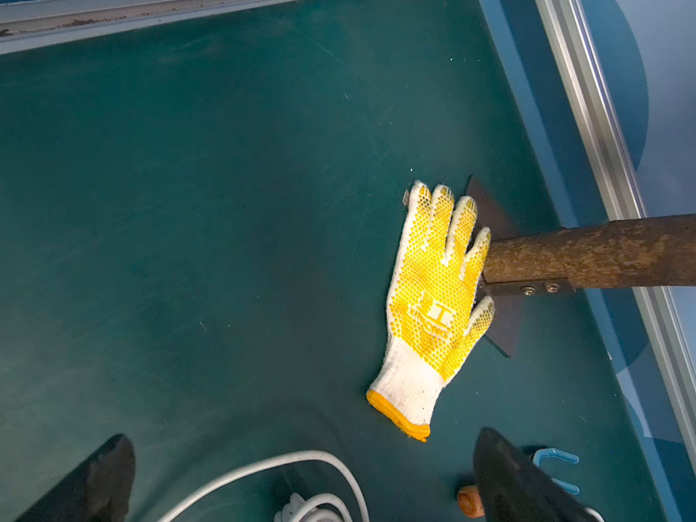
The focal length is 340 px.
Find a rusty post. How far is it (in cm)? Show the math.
Pixel: (638, 251)
Edge pixels: (636, 219), (638, 286)
Apparent size = √((638 − 636)² + (286 − 219)²) = 67 px
Actual size ≈ 5.0 cm
Distance from the camera = focal length × actual size ÷ apparent size = 340 × 5.0 ÷ 67 = 25.4 cm
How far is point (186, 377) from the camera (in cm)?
21.0
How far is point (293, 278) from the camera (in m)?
0.255
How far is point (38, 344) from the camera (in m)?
0.176
